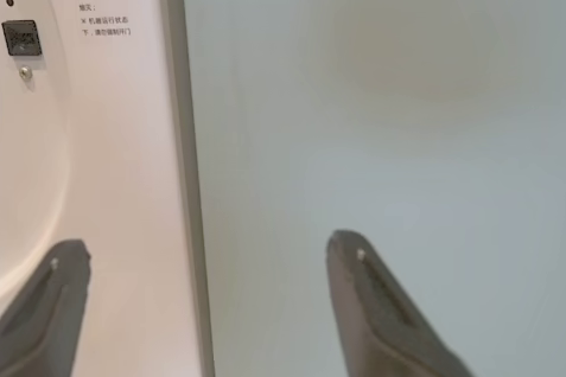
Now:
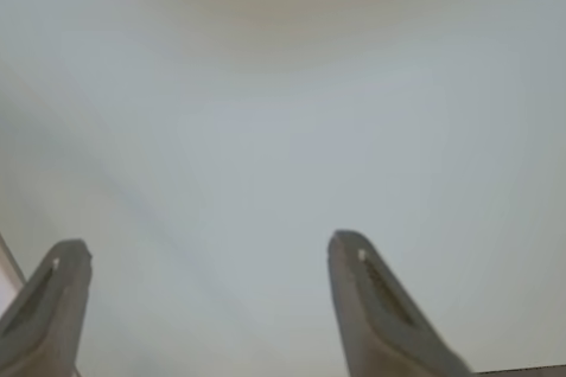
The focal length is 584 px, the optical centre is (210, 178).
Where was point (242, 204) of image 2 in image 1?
hidden
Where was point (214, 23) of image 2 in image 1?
[409, 201]
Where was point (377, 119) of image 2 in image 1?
[511, 285]
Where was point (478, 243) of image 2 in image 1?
out of view
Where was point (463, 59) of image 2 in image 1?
out of view
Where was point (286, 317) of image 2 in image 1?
out of view
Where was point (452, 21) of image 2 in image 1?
out of view
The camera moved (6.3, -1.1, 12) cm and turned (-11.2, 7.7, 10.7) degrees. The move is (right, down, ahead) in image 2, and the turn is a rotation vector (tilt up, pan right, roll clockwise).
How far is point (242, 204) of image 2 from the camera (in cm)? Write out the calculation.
Same point in image 1: hidden, so can't triangulate
Estimated depth ≈ 29.8 cm
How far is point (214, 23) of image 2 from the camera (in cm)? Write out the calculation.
Same point in image 1: (409, 201)
Lens distortion: small
With the camera's turn undone = (409, 201) rotated by (11.2, -7.7, -10.7) degrees = (318, 58)
Shift in x = 318 - 214 = 104 px
Pixels from centre = 318 - 210 = 108 px
Depth = (focal length × move right - pixels from centre × move ahead) / shift = (584 × 6.3 - 108 × 12) / 104 = (3679.2 - 1296) / 104 = 2383.2 / 104 = 22.9 cm
